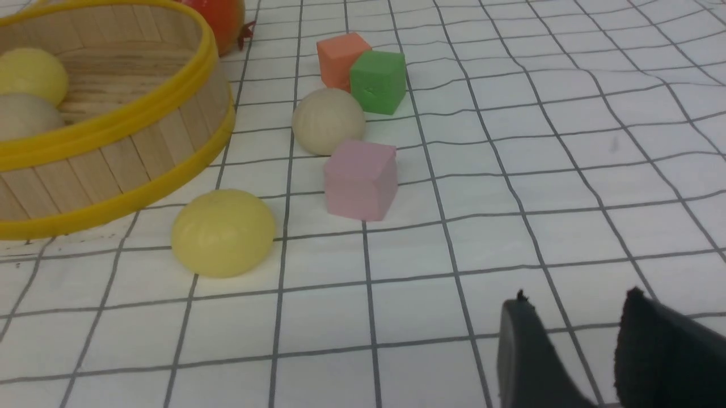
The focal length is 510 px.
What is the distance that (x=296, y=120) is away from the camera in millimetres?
356

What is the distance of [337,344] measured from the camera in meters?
0.25

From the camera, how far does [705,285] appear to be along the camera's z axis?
256mm

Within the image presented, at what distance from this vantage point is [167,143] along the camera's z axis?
326 millimetres

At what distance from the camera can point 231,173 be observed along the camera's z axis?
354 mm

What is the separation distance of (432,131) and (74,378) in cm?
26.3

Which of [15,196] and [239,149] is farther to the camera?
[239,149]

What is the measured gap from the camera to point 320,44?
41.8cm

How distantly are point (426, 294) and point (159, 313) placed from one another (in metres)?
0.14

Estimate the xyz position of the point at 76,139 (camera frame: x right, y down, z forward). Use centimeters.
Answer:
(-16.5, -4.1, 28.7)

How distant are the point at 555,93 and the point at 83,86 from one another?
14.23 inches

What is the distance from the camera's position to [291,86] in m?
0.43

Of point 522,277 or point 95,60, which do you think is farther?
point 95,60

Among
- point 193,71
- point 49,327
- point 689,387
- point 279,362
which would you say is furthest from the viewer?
point 193,71

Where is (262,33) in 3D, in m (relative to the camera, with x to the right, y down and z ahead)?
(-0.110, -0.178, 0.511)

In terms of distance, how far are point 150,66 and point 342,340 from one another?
28.8 cm

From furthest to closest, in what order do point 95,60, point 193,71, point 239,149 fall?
point 95,60 > point 239,149 > point 193,71

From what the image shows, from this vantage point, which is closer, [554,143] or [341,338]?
[341,338]

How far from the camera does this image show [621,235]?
0.28m

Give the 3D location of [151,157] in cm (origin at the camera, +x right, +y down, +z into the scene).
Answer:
(-13.9, -3.5, 32.1)

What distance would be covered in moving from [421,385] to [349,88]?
261mm

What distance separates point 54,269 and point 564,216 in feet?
0.98

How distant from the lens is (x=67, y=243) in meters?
0.32
